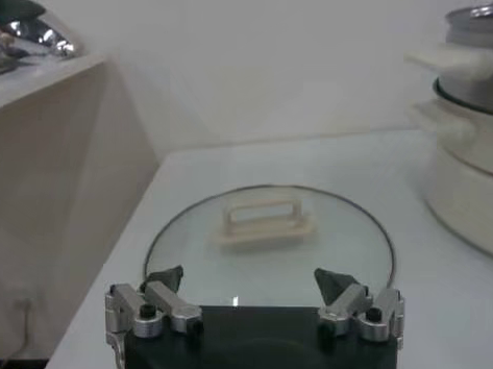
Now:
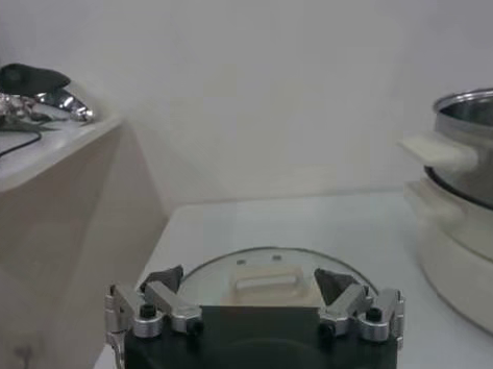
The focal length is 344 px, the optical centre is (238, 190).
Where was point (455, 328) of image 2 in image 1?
[460, 255]
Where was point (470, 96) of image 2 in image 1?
[487, 10]
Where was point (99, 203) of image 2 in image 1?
[88, 151]
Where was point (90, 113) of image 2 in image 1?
[70, 47]
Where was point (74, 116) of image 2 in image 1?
[54, 50]
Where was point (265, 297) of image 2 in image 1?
[260, 228]
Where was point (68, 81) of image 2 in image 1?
[43, 10]
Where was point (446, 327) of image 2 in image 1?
[450, 254]
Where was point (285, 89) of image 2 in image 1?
[281, 18]
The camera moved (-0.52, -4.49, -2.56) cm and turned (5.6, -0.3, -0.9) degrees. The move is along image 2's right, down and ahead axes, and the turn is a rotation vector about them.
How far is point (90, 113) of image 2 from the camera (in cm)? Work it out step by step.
In image 1: (70, 47)
Lens distortion: small
Corrected for the turn = (70, 47) rotated by (-5.6, 0.3, 0.9) degrees = (80, 83)
Shift in y = 83 - 113 = -30 px
Pixels from centre = 83 - 190 = -107 px
Depth = (focal length * move down - pixels from centre * move ahead) / shift = (344 * (-4.49) - (-107) * (-2.56)) / (-30) = (-1544.56 - 273.92) / (-30) = -1818.48 / (-30) = 60.6 cm
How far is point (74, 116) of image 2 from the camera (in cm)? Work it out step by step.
In image 1: (54, 50)
Lens distortion: small
Corrected for the turn = (54, 50) rotated by (-5.6, 0.3, 0.9) degrees = (64, 85)
Shift in y = 85 - 116 = -31 px
Pixels from centre = 85 - 190 = -105 px
Depth = (focal length * move down - pixels from centre * move ahead) / shift = (344 * (-4.49) - (-105) * (-2.56)) / (-31) = (-1544.56 - 268.8) / (-31) = -1813.36 / (-31) = 58.5 cm
